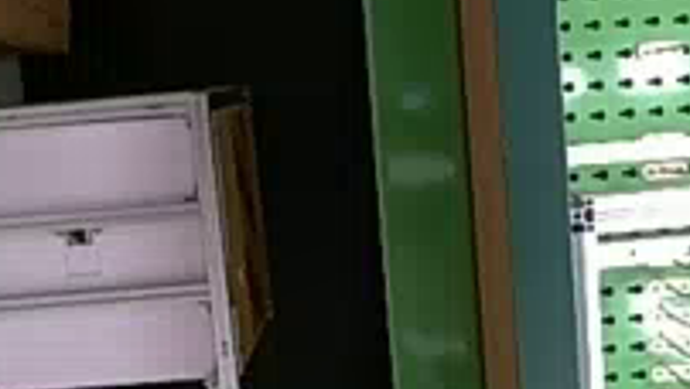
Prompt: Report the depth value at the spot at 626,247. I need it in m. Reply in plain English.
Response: About 1.19 metres.

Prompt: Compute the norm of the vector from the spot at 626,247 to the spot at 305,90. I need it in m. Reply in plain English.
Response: Best guess: 0.60 metres.

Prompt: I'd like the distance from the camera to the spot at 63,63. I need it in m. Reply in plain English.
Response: Roughly 1.27 metres from the viewpoint.

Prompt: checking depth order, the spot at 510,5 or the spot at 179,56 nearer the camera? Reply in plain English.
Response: Should be the spot at 510,5.

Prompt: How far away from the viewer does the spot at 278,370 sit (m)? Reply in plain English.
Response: Around 1.31 metres.

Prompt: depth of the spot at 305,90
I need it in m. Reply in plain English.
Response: About 1.26 metres from the camera.

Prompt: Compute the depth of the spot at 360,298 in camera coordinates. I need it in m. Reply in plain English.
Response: The spot at 360,298 sits about 1.29 metres away.

